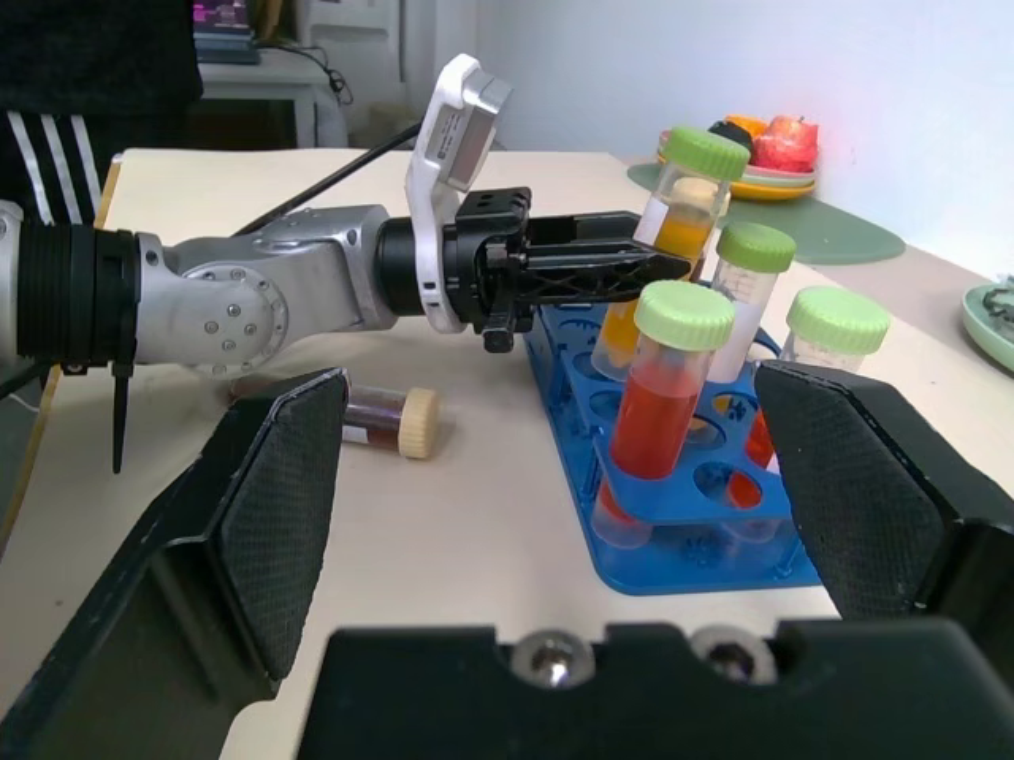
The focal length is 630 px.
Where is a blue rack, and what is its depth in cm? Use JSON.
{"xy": [709, 545], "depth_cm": 26.1}
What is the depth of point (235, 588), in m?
0.063
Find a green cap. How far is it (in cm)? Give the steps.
Position in the image: (682, 315)
Edge pixels: (638, 302), (731, 330)
Size in pixels = sqrt((731 - 638)^2 + (330 - 302)^2) = 97 px
Real size: about 3.1 cm
Depth = focal length * real size / size in pixels = 630 * 3.1 / 97 = 20.1 cm
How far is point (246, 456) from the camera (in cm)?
6.9
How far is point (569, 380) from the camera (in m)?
0.294
